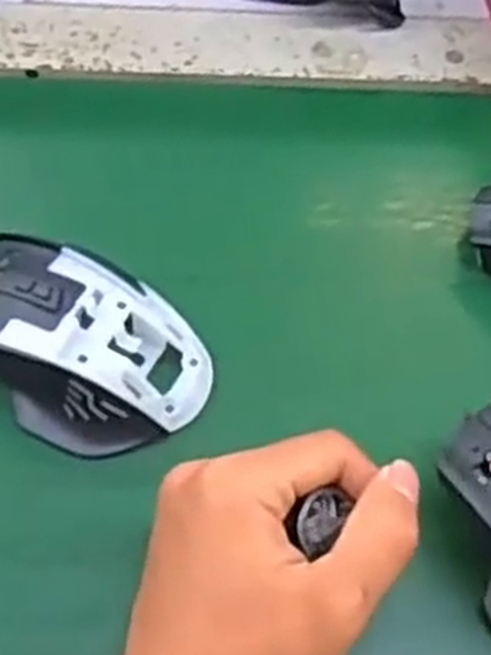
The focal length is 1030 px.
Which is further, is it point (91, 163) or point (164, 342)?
point (91, 163)

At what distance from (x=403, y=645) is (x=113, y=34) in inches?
13.19

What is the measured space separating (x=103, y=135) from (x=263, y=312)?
0.381 feet

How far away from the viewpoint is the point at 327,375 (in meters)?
0.51

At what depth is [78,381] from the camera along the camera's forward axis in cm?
39.1

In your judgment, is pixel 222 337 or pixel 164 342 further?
pixel 222 337

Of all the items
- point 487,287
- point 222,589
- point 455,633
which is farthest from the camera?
point 487,287

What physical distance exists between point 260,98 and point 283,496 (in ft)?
0.85

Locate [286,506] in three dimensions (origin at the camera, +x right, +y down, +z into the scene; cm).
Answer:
(1.3, 5.6, 32.7)

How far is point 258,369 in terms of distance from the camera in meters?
0.50

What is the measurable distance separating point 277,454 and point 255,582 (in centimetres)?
4.2

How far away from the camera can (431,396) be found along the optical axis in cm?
50.9

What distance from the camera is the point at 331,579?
30.6 cm

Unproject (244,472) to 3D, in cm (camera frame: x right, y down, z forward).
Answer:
(0.0, 4.5, 32.3)

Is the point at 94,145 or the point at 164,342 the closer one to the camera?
the point at 164,342

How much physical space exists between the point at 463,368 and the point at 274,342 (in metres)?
0.09

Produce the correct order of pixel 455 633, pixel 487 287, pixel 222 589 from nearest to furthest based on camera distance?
pixel 222 589
pixel 455 633
pixel 487 287

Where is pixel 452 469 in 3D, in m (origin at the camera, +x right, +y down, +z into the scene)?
(0.077, 0.053, 0.386)

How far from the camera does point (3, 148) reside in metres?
0.49

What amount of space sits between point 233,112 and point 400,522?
0.27 meters

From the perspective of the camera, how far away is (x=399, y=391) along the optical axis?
50.8cm

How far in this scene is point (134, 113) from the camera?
509 millimetres

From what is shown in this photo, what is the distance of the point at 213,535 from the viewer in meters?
0.31
